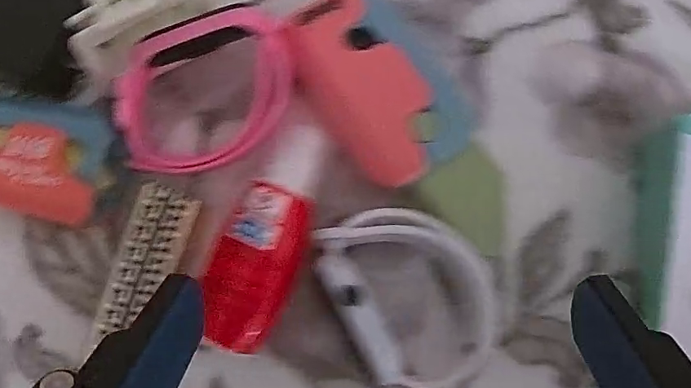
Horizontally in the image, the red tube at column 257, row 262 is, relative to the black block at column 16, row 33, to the right.
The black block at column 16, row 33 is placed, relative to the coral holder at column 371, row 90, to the left in this shot.
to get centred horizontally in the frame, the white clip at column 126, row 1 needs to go right.
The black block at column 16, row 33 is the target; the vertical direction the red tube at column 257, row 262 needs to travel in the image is up.
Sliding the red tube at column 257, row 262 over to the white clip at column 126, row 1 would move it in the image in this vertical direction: up.
